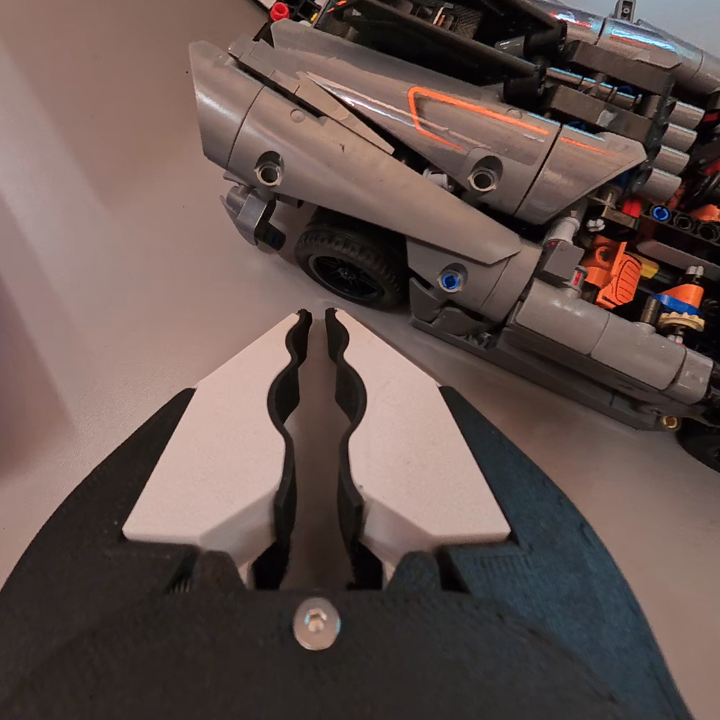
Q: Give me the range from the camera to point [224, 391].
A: around 9.1 cm
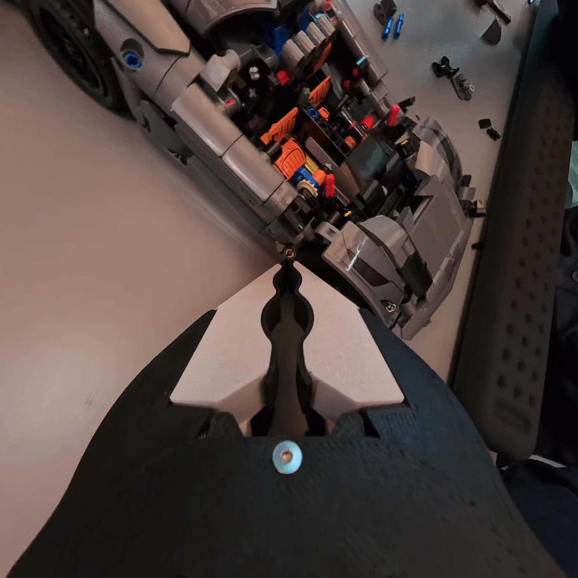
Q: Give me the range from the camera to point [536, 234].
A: around 23.3 cm
